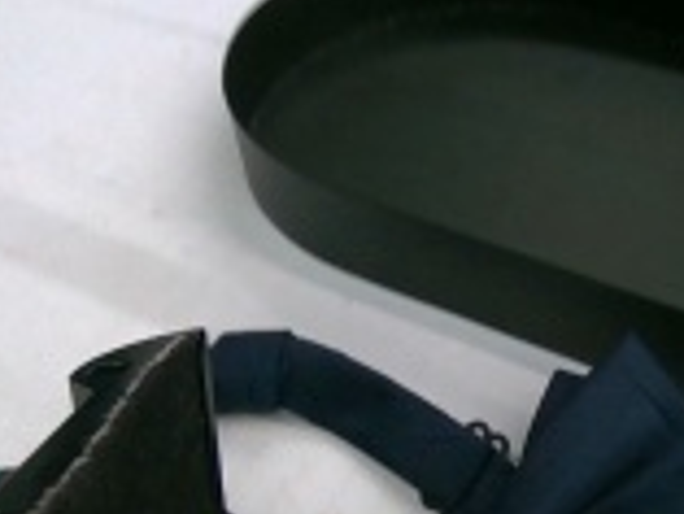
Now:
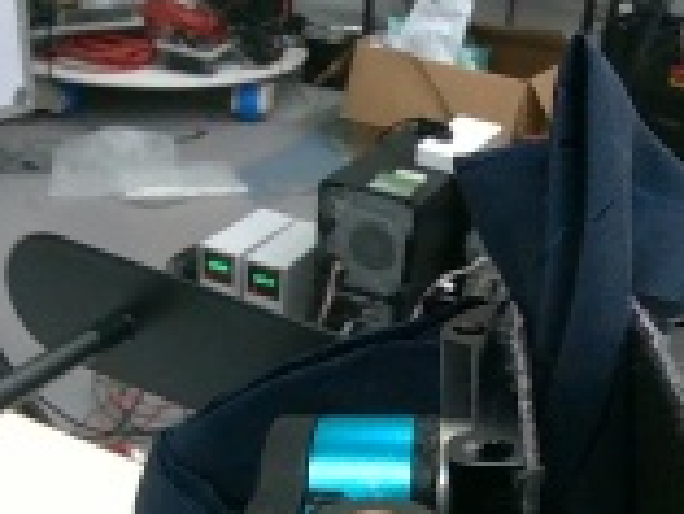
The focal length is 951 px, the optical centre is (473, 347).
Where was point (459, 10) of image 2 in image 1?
out of view
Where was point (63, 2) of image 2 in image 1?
out of view
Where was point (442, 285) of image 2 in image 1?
out of view
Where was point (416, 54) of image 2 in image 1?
out of view
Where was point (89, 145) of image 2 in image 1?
out of view
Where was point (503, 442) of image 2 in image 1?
on the gripper
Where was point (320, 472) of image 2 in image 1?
on the gripper
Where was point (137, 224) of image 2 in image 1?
out of view
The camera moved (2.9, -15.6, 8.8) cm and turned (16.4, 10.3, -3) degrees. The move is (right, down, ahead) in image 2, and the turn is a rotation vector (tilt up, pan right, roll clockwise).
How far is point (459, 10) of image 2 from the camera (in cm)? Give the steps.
Match in image 1: out of view, so can't triangulate
Depth ~ 248.3 cm
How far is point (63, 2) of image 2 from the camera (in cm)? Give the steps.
Match in image 1: out of view, so can't triangulate
Depth ~ 259.3 cm
